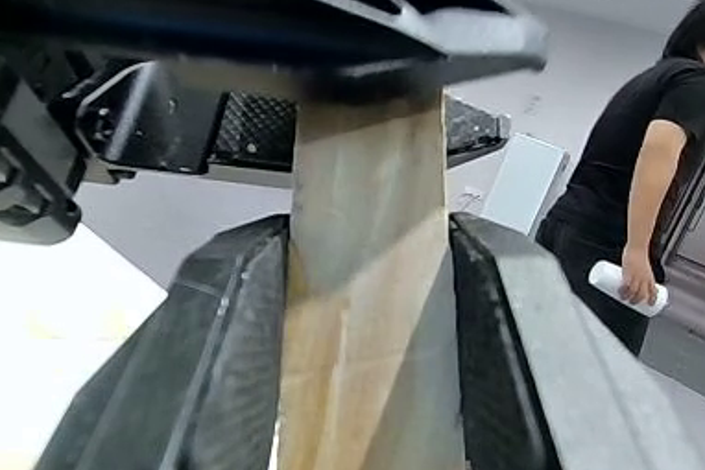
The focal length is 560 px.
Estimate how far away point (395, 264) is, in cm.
9.3
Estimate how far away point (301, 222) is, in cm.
9.6
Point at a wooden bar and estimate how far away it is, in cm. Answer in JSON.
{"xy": [362, 330], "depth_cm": 9.2}
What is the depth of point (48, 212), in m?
0.117
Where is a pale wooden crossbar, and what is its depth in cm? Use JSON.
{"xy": [362, 441], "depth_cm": 8.8}
